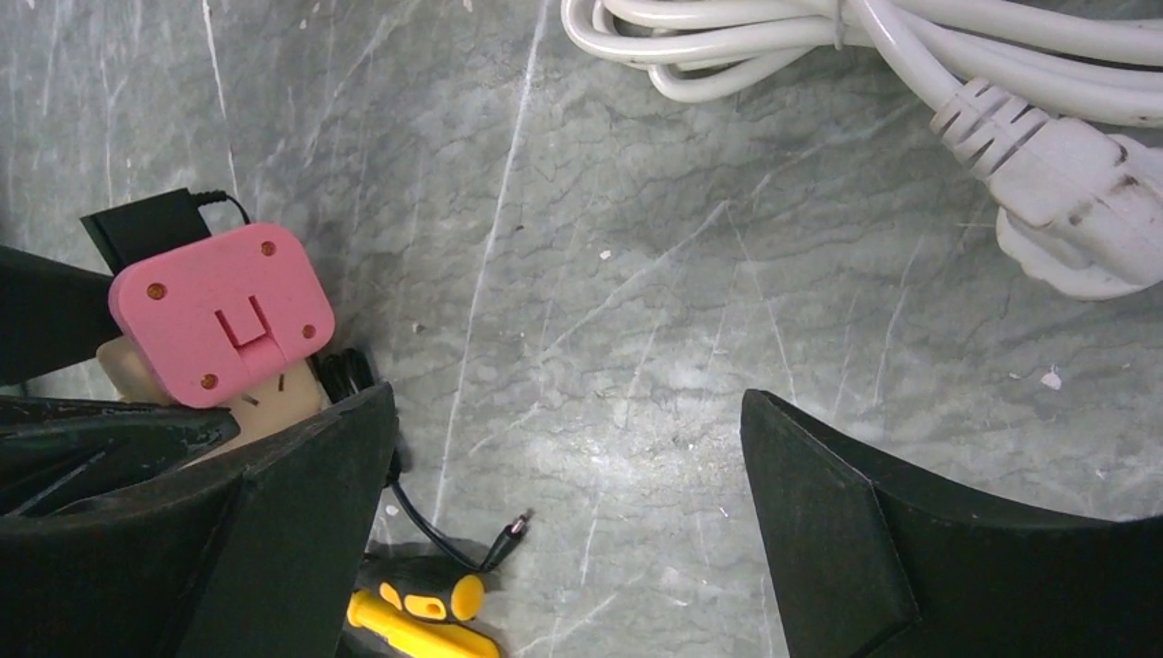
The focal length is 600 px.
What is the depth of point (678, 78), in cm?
17.7
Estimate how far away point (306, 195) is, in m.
0.28
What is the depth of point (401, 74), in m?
0.24
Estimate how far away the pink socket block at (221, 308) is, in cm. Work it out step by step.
Actual span ~ 5.6 cm
Edge pixels: (189, 244), (258, 382)
Apparent span = sqrt((258 - 189)**2 + (382 - 244)**2) = 154 px
Depth = focal length * actual span / apparent span = 600 * 5.6 / 154 = 21.8 cm
